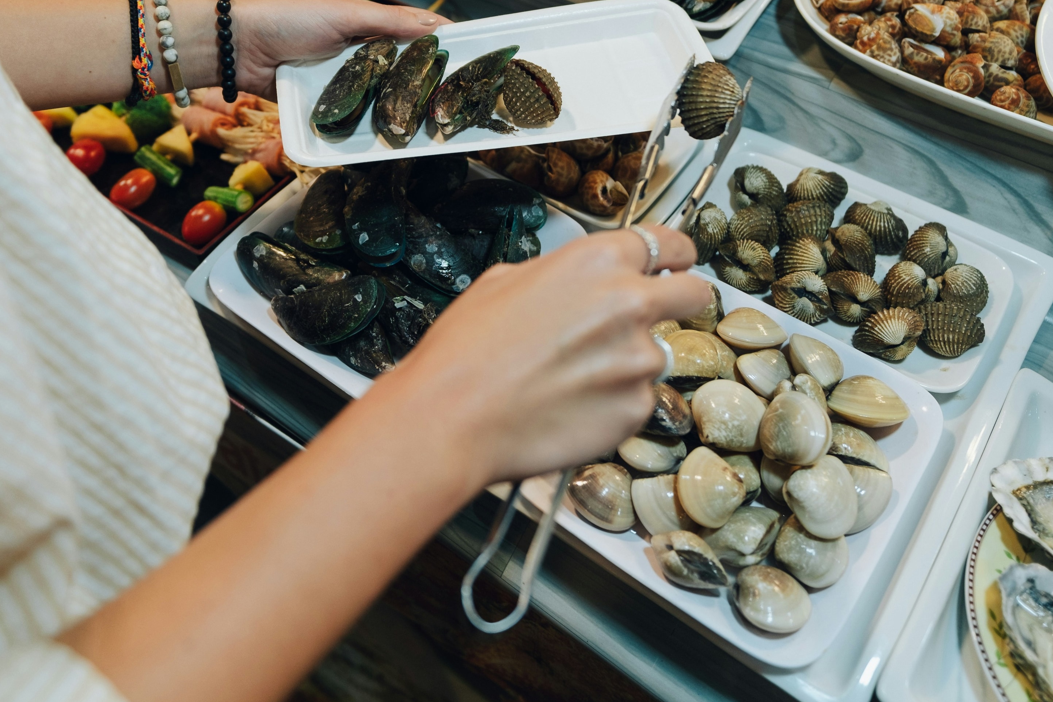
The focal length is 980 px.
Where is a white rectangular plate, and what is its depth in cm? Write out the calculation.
Location: (557, 40)
Edges: (279, 124), (704, 45)
Size in pixels = √((704 - 279)² + (124 - 45)²) = 432 px
Actual size ≈ 20.1 cm
Distance from the camera = focal length × actual size / size in pixels = 980 × 20.1 / 432 = 45.6 cm
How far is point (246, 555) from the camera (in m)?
0.23
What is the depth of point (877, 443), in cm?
39.2
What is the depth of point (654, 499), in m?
0.37
